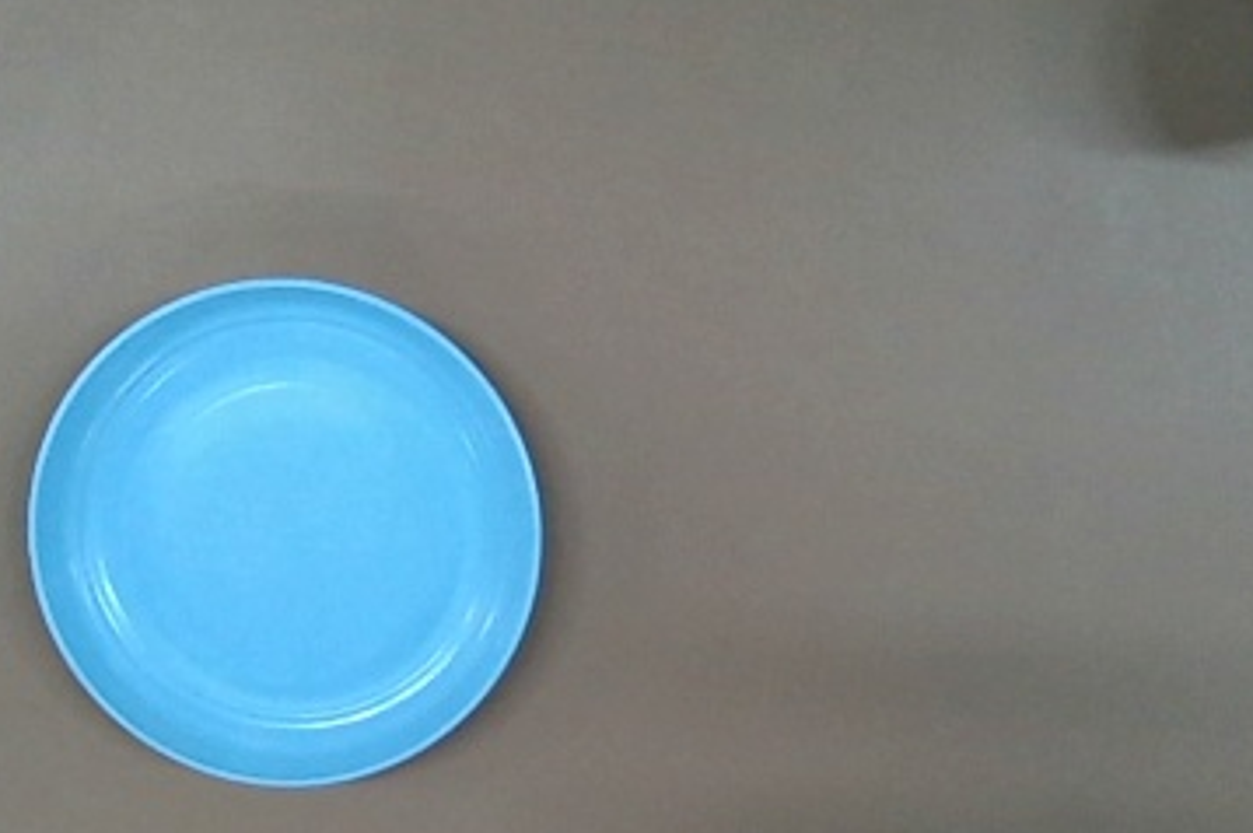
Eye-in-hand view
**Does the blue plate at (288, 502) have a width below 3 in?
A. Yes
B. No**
B

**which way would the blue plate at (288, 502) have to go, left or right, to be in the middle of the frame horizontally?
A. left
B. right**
B

